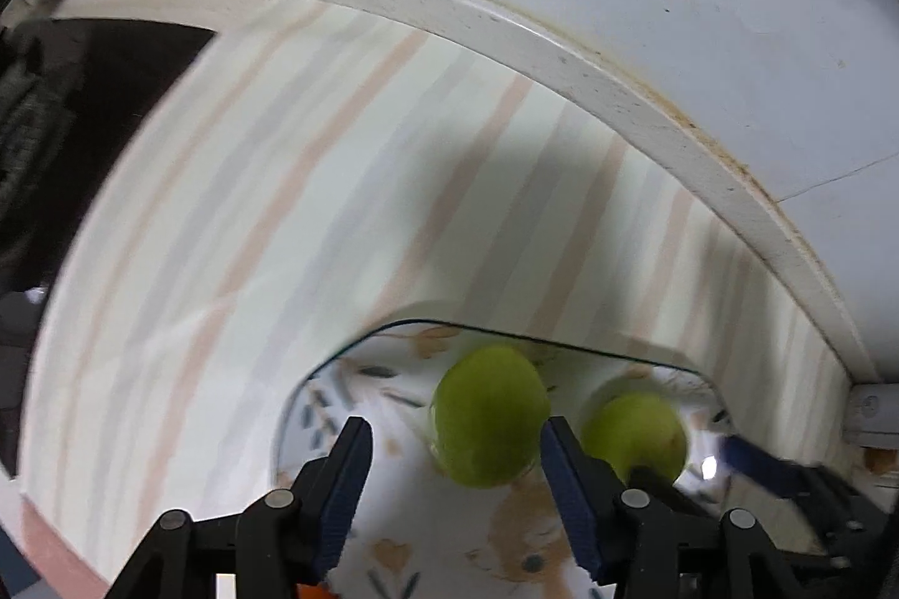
Comparing the oval floral plate with the green apple located at [490, 408], the nearer to the camera is the green apple.
The green apple located at [490, 408] has a width of 47 millimetres.
The 3D distance between the oval floral plate located at [439, 551] and the green apple located at [490, 408] comes to 101 millimetres.
